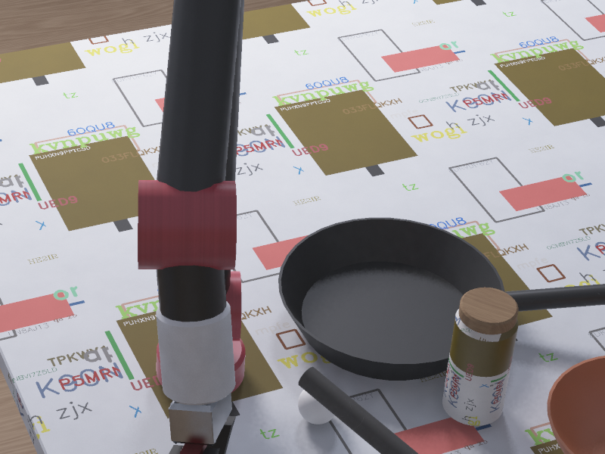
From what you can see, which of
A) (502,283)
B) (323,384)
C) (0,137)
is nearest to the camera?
(323,384)

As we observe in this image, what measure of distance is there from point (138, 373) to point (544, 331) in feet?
1.427

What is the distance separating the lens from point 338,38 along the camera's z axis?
2193 millimetres

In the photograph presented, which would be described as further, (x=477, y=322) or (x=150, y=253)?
(x=477, y=322)

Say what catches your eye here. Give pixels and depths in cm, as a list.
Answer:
- pan [394,294]: 176.7 cm

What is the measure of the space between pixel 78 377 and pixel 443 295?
40.8 cm

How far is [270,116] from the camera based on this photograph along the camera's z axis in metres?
2.035

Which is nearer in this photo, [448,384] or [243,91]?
[448,384]

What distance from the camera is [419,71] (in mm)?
2138

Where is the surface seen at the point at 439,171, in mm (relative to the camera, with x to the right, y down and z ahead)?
(165, -67, 1962)

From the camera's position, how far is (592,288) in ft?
5.592

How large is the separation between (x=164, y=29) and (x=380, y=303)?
61.3cm

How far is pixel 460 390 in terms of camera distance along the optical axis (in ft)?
5.220

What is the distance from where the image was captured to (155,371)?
1.654m

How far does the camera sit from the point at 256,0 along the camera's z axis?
12.942 feet

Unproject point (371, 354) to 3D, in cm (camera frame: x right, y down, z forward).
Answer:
(7.2, 13.2, 168.9)

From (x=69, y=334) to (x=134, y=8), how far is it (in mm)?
2283

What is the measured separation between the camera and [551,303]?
5.602 ft
